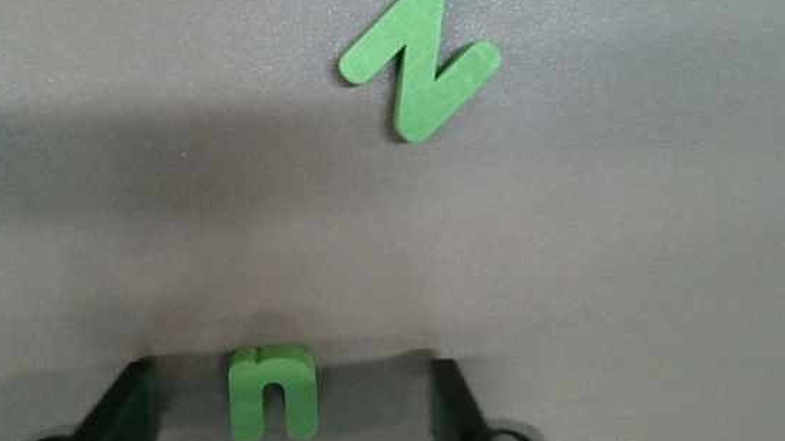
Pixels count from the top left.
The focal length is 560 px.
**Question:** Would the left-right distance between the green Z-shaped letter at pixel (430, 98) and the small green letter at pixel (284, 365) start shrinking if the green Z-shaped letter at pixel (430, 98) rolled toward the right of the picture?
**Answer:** No

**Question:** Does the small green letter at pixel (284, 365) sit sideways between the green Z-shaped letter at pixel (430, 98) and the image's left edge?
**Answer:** Yes

